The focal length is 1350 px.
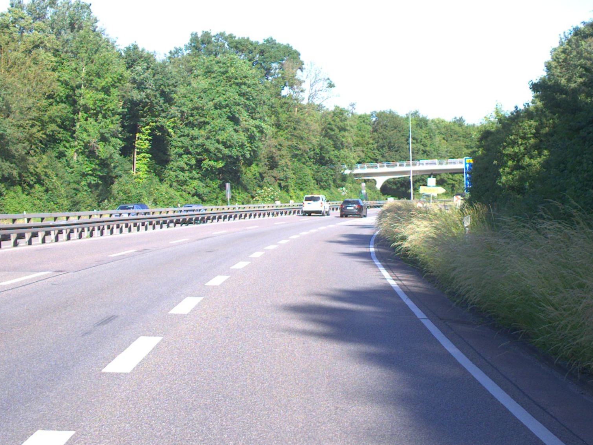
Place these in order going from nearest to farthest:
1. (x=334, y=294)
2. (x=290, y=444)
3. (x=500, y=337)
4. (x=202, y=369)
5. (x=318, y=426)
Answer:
(x=290, y=444) → (x=318, y=426) → (x=202, y=369) → (x=500, y=337) → (x=334, y=294)

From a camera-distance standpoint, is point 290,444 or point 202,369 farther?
point 202,369

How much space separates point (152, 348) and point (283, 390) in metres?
3.16

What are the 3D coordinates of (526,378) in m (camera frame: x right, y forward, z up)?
(2.03, 11.96, -1.37)

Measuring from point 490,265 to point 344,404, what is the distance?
4.51 m

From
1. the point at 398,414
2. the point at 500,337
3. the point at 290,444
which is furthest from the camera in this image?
the point at 500,337

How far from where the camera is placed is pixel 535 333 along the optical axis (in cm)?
1463

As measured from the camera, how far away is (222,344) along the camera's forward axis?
1445 centimetres

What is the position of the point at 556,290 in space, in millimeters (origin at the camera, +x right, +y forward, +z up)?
(2287, 11928, -594)

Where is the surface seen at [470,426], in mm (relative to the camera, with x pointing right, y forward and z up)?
(1207, 9370, -1402)

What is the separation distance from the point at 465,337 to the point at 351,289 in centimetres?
813

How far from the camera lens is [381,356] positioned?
13.6m

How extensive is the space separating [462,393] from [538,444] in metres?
2.27

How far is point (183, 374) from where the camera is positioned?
12.0 m

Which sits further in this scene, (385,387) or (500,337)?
(500,337)

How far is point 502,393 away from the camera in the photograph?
11.0 metres

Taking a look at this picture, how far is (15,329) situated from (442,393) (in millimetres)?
6516

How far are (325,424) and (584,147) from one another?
25.0 metres

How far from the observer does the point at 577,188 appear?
110 feet

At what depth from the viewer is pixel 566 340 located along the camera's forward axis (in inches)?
492

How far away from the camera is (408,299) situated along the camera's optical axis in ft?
69.5

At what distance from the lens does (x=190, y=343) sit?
47.4ft

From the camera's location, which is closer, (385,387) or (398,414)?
(398,414)
